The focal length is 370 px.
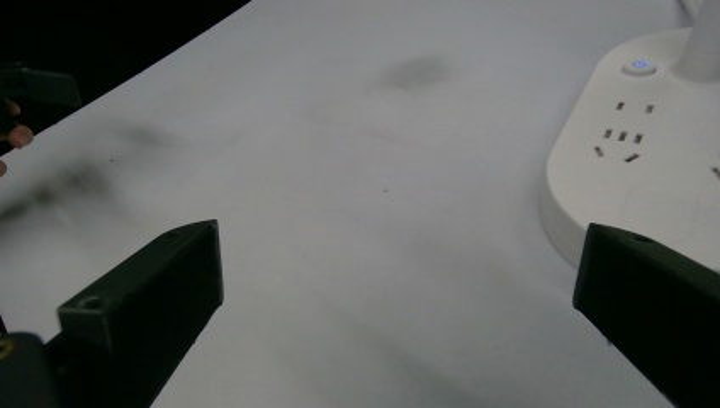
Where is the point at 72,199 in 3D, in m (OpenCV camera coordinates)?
(-0.270, -0.004, 0.344)

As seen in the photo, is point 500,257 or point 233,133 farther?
point 233,133

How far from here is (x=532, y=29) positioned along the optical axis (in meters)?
0.320

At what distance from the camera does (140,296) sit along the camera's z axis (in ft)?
0.210

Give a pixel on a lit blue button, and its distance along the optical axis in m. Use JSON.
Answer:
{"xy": [639, 65], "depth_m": 0.206}

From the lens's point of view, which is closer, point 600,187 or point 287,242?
point 600,187

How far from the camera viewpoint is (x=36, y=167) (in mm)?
410

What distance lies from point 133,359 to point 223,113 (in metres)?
0.351

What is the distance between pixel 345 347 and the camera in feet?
0.590

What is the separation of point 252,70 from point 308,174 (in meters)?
0.221

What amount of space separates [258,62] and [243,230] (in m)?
0.263

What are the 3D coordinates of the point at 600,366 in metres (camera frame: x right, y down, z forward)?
(0.095, 0.064, 0.145)

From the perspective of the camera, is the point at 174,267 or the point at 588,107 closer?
the point at 174,267

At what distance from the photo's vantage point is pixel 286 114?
339mm

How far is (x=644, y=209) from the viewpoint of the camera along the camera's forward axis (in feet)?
0.497

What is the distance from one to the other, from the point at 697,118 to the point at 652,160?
36mm

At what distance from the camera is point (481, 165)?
232 mm

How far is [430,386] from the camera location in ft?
0.517
